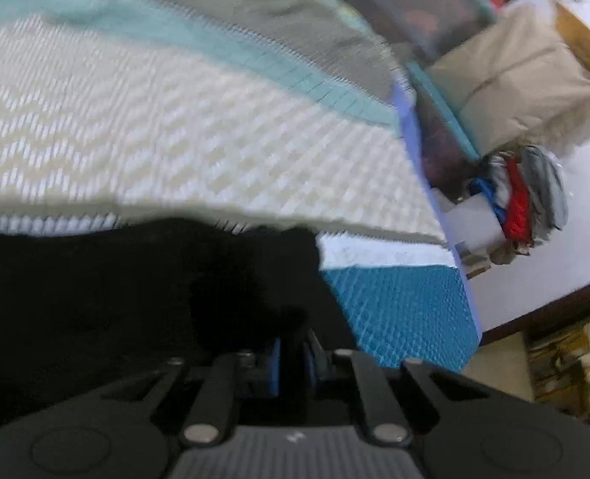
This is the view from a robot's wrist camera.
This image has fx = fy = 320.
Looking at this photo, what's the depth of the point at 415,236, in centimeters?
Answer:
52.2 cm
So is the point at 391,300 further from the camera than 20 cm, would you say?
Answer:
yes
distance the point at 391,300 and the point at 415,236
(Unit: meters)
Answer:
0.180 m
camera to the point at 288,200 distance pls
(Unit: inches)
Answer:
13.4 in
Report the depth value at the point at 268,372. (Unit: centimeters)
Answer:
9.4 cm
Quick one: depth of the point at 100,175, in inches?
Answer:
8.5 in
